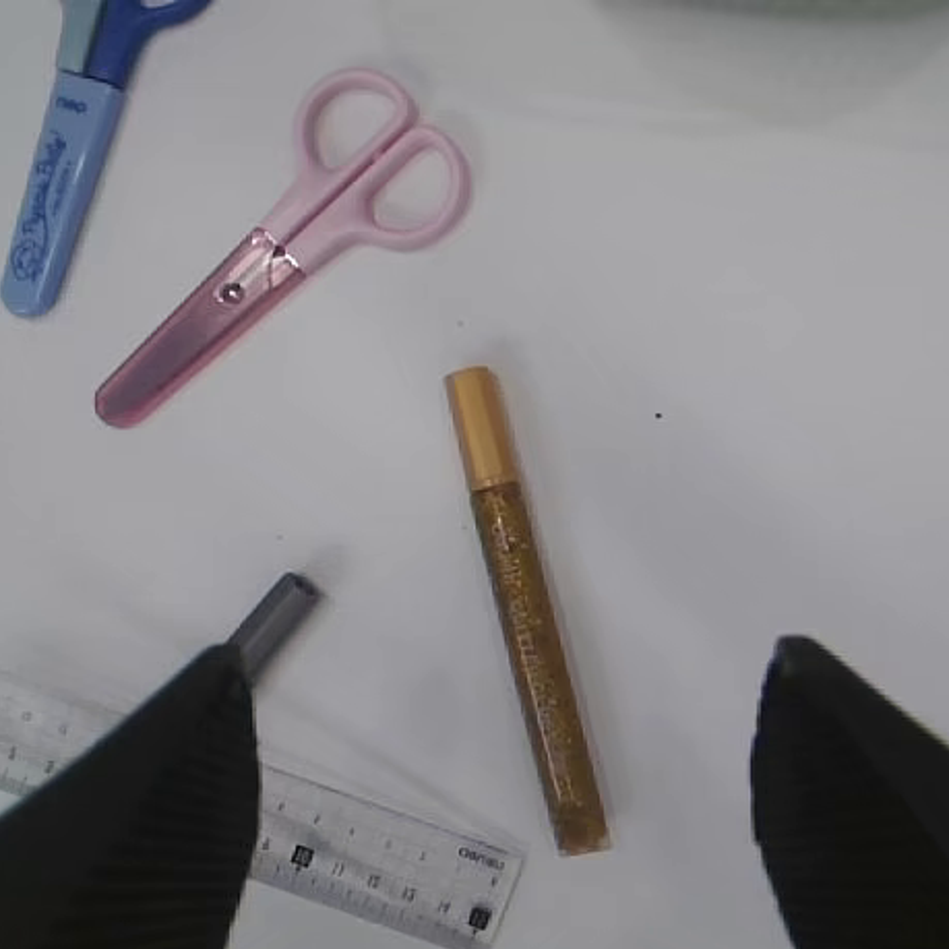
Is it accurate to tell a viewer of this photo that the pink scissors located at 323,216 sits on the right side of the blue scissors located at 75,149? yes
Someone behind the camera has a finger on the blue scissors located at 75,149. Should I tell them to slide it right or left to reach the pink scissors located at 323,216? right
